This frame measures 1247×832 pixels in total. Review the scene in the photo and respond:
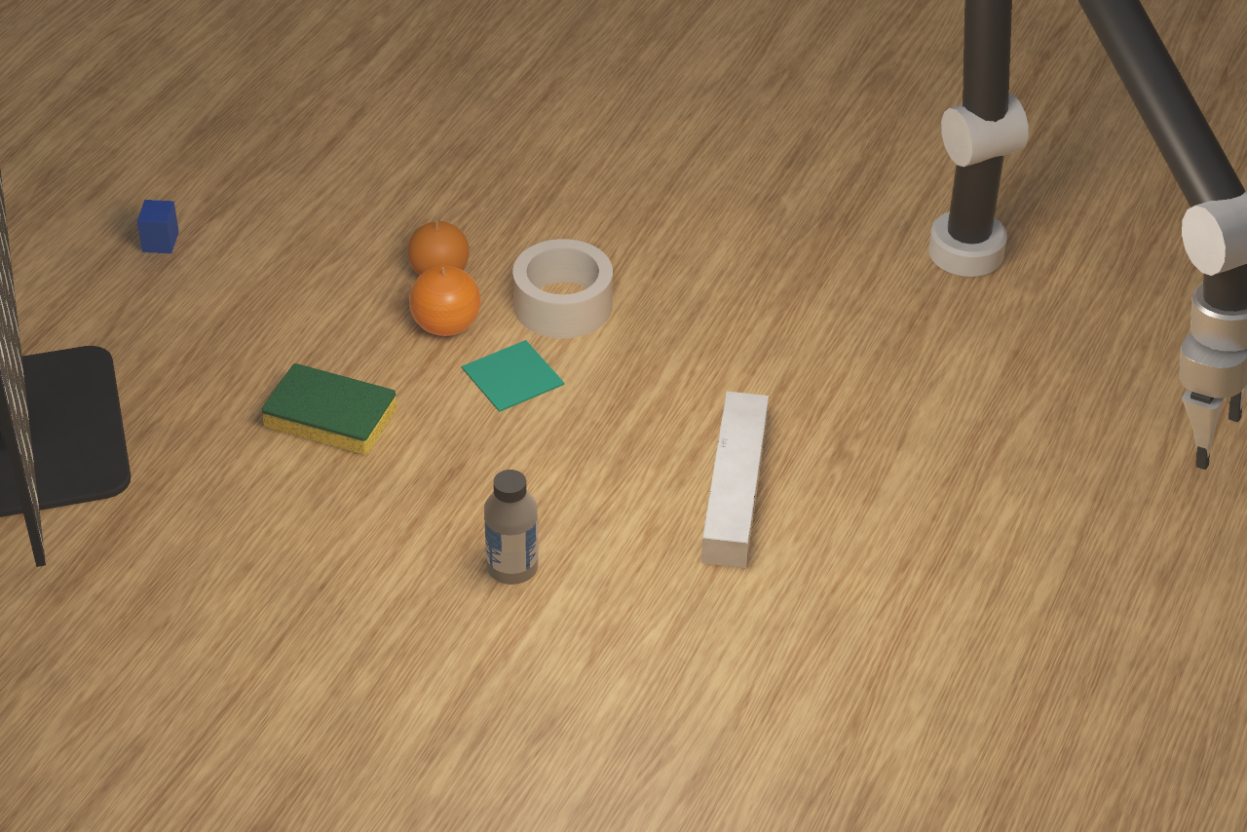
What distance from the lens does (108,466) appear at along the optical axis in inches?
87.86

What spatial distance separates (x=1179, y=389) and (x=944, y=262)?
0.29m

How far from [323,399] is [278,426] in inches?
2.06

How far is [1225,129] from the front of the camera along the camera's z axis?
266.7 centimetres

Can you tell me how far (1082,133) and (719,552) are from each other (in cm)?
81.5

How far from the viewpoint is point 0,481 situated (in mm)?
2214

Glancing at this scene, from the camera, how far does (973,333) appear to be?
240.3cm

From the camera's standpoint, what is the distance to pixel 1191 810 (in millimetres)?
1962

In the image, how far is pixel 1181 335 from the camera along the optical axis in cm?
240.4

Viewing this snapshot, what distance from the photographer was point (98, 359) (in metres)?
2.34

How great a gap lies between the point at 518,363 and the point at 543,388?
45 mm

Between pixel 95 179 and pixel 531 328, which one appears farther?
pixel 95 179

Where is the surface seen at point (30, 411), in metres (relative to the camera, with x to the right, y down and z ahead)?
(-0.593, -0.004, 2.286)

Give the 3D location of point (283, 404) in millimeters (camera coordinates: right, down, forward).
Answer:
(-338, -11, 2275)

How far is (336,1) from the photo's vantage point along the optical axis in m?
2.84

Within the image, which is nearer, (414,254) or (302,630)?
(302,630)

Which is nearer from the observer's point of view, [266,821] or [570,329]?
[266,821]
